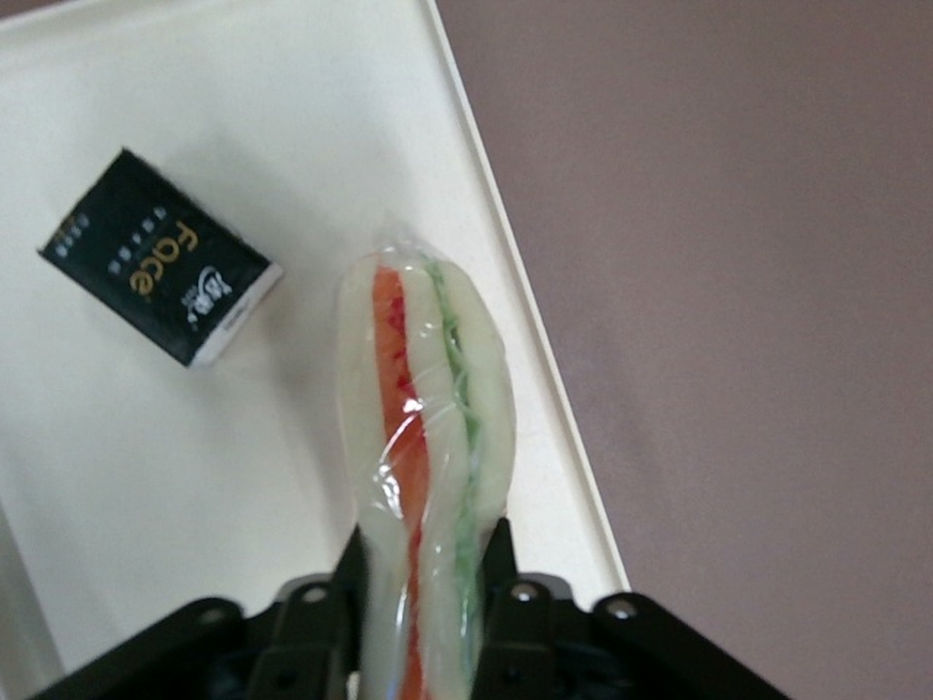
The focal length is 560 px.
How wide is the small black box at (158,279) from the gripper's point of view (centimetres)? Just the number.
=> 5.1
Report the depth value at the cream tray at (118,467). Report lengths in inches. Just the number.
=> 9.6
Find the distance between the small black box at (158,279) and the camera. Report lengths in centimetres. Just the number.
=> 21.5
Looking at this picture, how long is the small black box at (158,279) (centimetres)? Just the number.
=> 7.3
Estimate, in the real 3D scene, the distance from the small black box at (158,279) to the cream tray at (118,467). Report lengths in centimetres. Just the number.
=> 9.1
